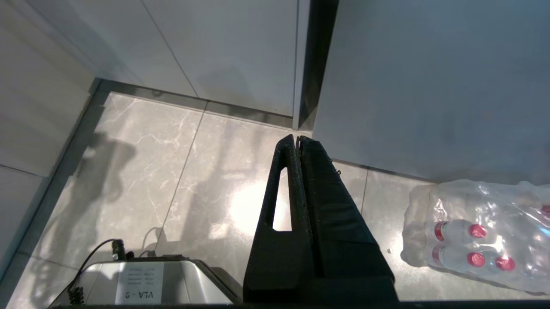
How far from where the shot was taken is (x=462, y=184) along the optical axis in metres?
0.759

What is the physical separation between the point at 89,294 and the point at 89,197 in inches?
15.15

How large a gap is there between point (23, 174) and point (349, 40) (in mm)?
926

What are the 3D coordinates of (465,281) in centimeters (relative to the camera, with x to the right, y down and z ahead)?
(54.4, 36.9, 79.5)

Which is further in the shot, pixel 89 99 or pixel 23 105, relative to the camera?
pixel 89 99

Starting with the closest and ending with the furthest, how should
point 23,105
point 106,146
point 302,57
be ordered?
point 302,57 < point 23,105 < point 106,146

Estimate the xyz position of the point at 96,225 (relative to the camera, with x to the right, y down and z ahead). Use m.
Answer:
(-0.573, 0.225, 0.871)

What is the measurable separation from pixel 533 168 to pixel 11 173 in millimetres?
1301

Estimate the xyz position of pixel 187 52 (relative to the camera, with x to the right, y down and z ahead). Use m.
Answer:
(-0.216, -0.247, 0.669)

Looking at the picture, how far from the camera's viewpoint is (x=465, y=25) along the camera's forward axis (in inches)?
13.28

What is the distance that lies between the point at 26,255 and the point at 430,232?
48.51 inches

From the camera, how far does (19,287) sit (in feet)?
2.743

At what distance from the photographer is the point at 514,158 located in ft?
1.972

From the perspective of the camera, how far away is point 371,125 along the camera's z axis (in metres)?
0.629

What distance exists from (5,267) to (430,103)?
1.206m

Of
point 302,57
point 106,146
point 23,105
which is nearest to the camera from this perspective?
point 302,57

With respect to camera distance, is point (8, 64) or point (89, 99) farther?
point (89, 99)

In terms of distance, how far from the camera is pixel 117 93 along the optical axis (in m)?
1.002

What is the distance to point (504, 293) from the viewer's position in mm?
779

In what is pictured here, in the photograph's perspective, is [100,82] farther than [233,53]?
Yes

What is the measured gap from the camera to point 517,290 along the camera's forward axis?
732mm

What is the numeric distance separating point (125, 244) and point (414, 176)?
0.922 metres

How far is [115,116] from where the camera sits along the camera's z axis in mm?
977
